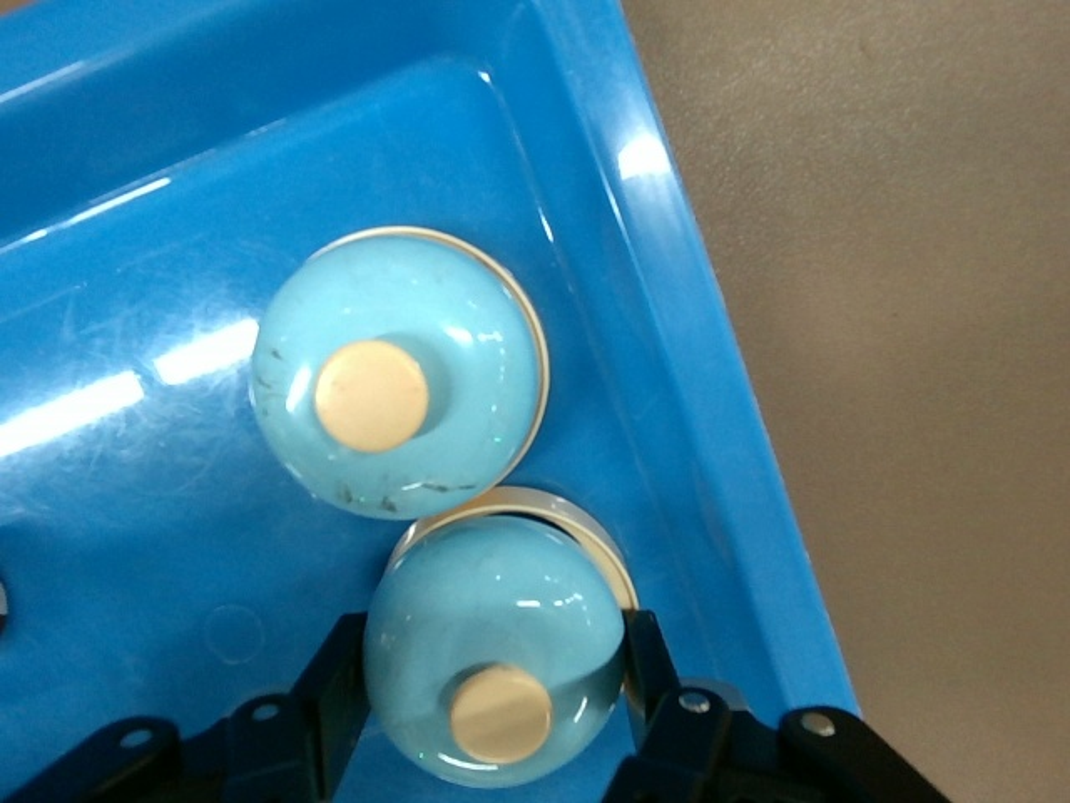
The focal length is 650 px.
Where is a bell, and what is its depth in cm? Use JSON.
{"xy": [487, 668], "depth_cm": 12.2}
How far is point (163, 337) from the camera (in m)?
0.15
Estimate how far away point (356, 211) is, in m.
0.15
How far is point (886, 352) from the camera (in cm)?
15.8
